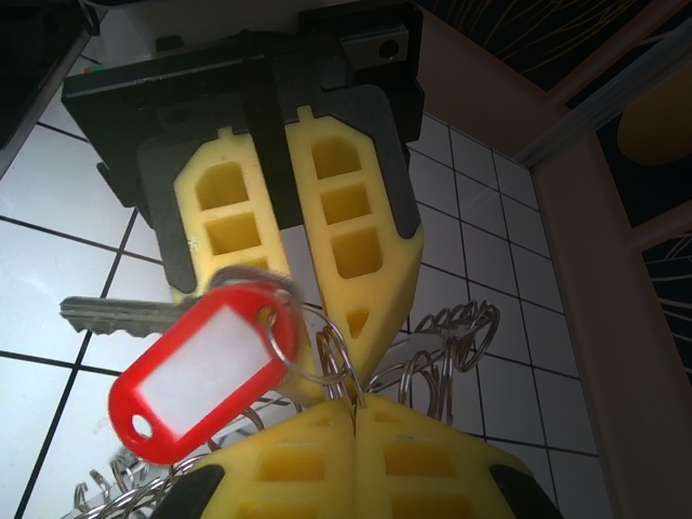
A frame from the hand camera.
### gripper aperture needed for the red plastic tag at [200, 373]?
Around 2.1 cm across.

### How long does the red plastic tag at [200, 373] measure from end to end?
It's 3.8 cm long.

